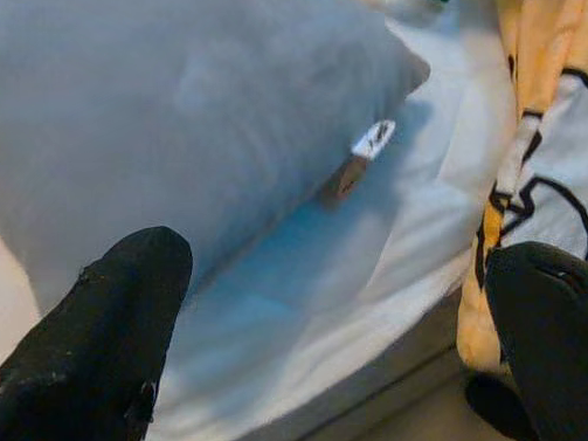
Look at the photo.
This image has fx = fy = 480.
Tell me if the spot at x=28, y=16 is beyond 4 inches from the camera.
yes
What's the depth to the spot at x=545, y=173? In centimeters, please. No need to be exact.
33 centimeters
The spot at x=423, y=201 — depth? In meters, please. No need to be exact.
0.36 meters
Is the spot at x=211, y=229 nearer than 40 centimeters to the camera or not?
yes
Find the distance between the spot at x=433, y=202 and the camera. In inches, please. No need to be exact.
14 inches
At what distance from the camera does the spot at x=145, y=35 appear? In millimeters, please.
238 millimeters
